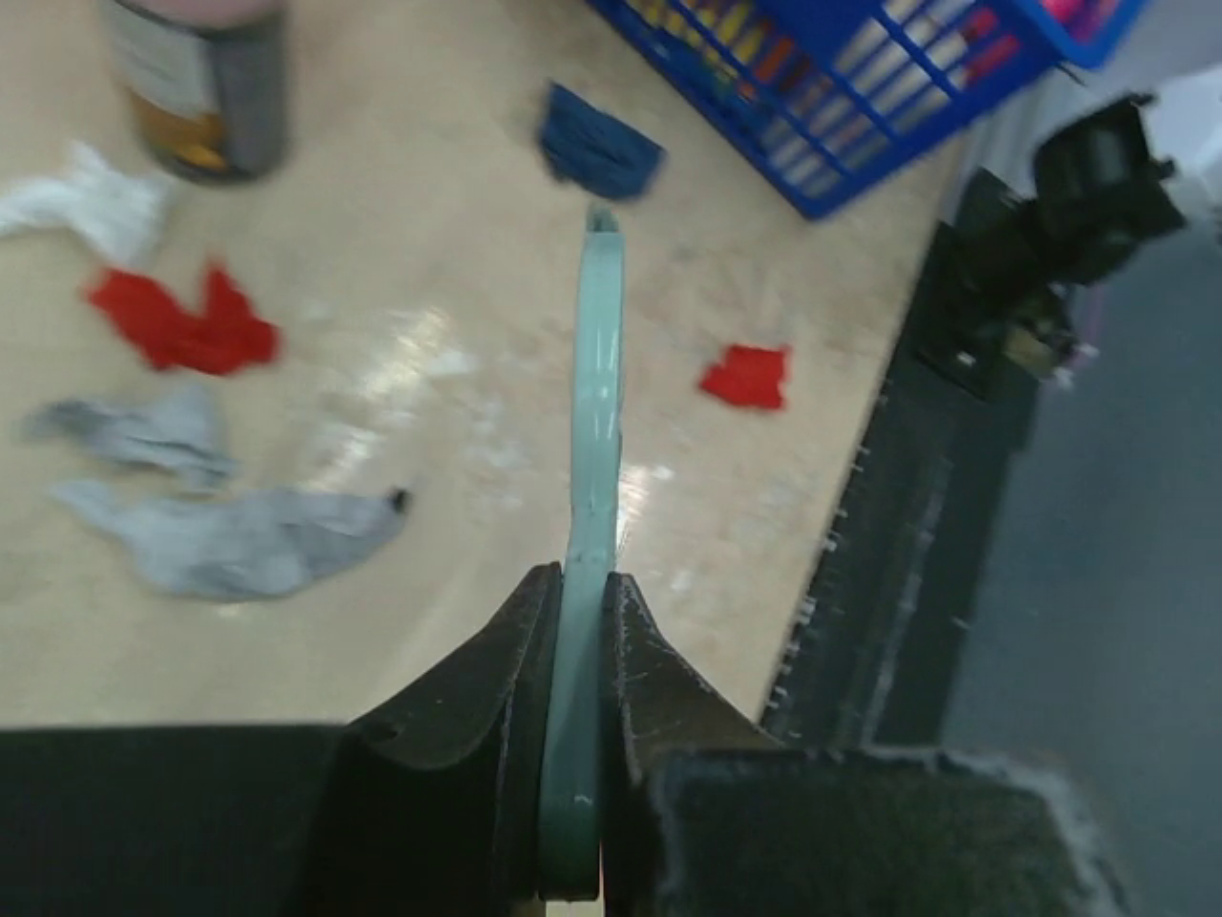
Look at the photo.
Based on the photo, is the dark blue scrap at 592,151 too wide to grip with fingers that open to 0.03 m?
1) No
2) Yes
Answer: 2
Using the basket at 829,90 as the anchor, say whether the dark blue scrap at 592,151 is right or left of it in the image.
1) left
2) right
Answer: 1
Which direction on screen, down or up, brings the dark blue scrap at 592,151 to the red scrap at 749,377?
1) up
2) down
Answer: 2
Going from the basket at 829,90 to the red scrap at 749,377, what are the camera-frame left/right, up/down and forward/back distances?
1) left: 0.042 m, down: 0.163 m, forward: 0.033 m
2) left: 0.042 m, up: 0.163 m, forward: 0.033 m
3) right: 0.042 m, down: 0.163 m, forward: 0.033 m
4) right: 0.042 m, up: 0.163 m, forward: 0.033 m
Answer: 1
